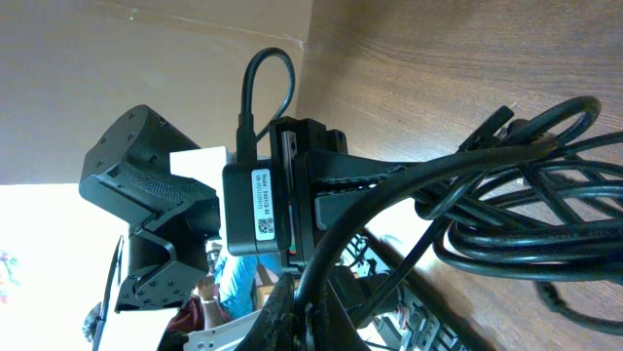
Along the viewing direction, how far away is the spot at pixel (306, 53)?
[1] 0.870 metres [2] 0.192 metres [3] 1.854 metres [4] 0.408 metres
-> 1
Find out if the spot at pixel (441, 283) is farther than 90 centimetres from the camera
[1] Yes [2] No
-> 2
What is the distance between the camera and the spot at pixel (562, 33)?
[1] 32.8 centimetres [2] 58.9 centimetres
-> 1
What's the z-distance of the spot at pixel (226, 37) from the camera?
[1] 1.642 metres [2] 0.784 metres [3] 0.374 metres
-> 2
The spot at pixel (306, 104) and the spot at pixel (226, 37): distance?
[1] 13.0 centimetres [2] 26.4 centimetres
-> 2
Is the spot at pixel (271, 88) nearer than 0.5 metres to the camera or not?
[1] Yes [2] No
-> 2
